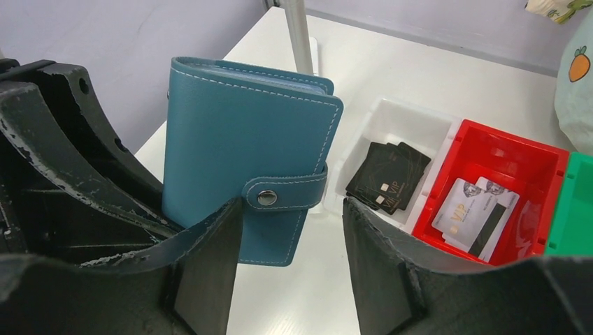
The white tray at column 398, row 121 never gets reached by a sideways scan starting at the image centre if the scan goes which way, left or right? left
Pushed sideways the short way to the frame's border, which border does the white tray at column 398, row 121 hit, right or left? right
